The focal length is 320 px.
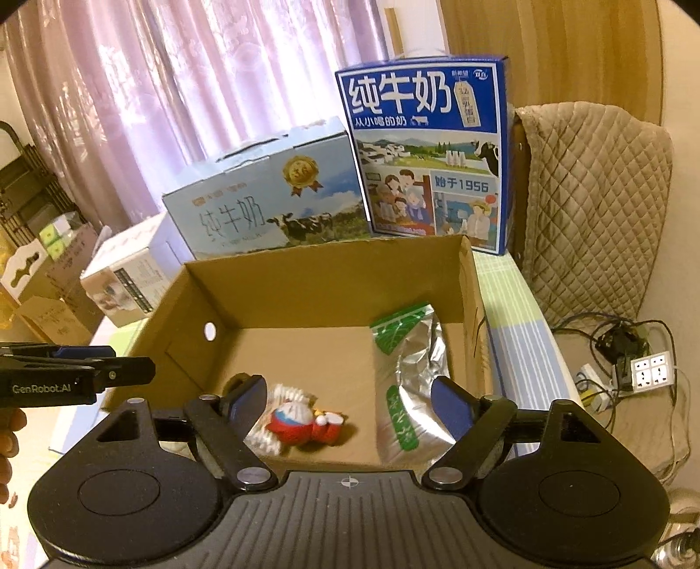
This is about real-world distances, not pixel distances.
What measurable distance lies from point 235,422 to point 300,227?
0.39 meters

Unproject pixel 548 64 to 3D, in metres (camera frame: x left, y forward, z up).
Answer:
(-0.323, 0.351, 0.387)

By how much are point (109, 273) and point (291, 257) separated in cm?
36.9

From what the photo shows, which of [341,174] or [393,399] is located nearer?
[393,399]

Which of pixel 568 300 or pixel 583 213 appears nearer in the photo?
pixel 583 213

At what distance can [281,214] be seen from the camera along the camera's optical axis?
1.441 feet

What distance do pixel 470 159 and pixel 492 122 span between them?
0.197 feet

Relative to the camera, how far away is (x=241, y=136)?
1205mm

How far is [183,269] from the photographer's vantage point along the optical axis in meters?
0.37

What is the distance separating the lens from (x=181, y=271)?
0.36m

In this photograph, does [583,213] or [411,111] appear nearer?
[411,111]

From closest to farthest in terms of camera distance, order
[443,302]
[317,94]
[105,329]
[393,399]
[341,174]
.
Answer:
[393,399] → [443,302] → [341,174] → [105,329] → [317,94]

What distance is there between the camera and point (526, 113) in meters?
0.39

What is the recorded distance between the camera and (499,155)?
33.8cm

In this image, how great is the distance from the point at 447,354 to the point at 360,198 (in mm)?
240

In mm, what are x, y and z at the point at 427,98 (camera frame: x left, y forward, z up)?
(-94, 334, 248)

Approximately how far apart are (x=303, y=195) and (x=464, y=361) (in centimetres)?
29.3

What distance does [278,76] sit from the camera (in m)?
1.04

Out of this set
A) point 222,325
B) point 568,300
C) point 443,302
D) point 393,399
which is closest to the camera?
point 393,399

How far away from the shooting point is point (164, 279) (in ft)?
1.61

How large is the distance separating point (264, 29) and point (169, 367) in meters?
1.26

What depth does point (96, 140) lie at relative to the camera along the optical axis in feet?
3.60

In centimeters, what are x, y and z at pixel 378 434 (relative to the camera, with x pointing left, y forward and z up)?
(-2.7, 29.6, -12.5)
